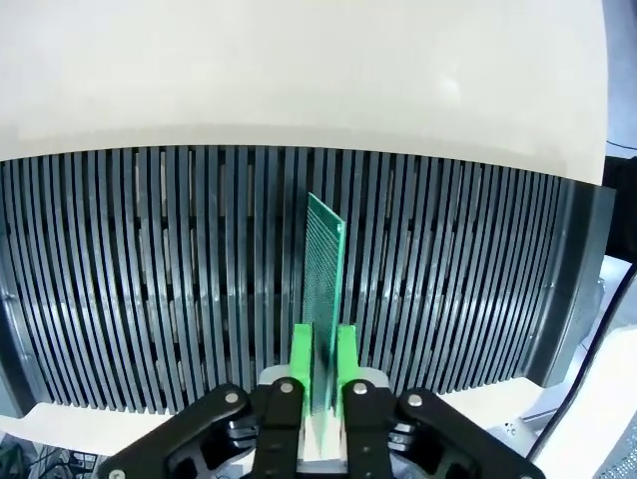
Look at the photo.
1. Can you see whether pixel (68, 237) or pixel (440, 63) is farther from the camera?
Pixel (440, 63)
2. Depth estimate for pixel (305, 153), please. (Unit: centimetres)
Approximately 19.0 cm
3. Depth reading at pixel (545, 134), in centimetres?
Approximately 23.9 cm
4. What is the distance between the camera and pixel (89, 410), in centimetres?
Approximately 22.6 cm
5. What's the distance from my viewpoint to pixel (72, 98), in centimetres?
Approximately 17.2 cm
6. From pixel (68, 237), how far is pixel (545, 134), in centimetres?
Approximately 34.7 cm
